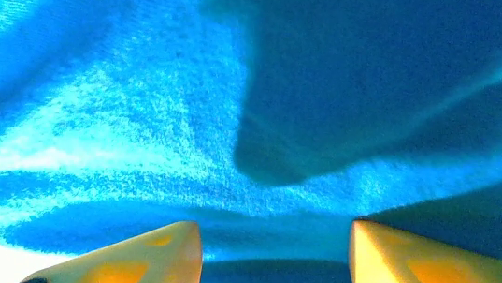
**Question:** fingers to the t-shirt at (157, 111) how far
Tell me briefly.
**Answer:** The straight-line distance between the gripper tips and the t-shirt at (157, 111) is 0.044 meters.

